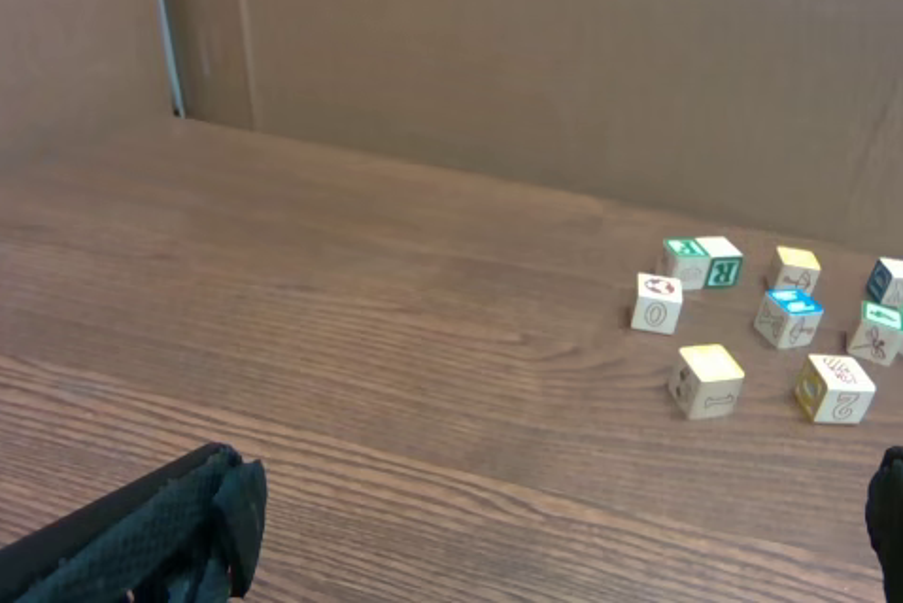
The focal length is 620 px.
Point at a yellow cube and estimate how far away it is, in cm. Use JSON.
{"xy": [711, 377], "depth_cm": 34.7}
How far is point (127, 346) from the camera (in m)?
0.353
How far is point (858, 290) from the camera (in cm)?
52.5
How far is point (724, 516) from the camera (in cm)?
30.1
